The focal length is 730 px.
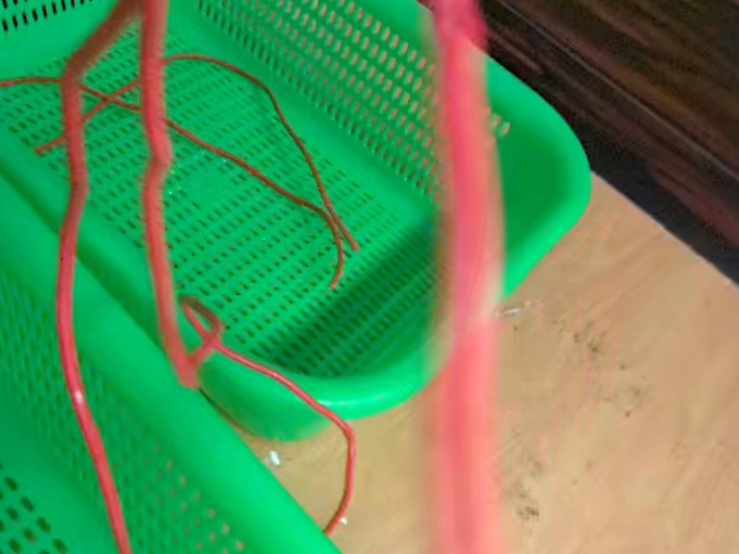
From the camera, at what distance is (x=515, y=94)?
44.1 cm

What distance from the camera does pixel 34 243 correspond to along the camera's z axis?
0.908ft

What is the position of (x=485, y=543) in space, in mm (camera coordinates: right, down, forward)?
(58, 125, 351)

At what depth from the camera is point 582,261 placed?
0.518m

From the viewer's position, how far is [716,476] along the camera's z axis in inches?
17.12

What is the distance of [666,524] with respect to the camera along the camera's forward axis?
40.2 centimetres

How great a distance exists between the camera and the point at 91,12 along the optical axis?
1.682 ft

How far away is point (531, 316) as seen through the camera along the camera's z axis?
47.3 cm

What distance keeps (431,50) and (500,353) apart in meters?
0.175

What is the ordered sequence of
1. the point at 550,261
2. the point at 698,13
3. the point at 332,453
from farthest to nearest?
the point at 698,13, the point at 550,261, the point at 332,453

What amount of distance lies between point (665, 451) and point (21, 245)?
0.364m

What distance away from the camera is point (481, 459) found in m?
0.394

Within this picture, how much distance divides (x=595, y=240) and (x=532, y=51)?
184 mm

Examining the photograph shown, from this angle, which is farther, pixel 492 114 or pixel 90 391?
pixel 492 114

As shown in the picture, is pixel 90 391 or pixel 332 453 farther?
pixel 332 453

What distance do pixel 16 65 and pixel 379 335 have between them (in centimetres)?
27.9

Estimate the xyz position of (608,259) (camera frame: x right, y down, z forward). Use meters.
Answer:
(0.168, -0.008, 0.529)
